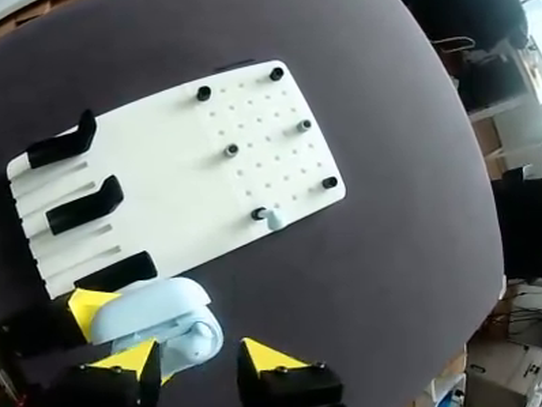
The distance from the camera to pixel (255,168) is 26.0 centimetres.
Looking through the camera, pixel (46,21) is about 21.0 centimetres away.
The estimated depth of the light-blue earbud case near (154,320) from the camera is 8.6 centimetres.
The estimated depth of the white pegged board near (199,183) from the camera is 24.1 centimetres.
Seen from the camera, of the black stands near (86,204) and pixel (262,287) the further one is pixel (262,287).
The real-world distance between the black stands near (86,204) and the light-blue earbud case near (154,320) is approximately 14.8 centimetres.
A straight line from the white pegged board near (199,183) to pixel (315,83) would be 17.7 centimetres long.
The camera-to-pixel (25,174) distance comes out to 18.6 centimetres.
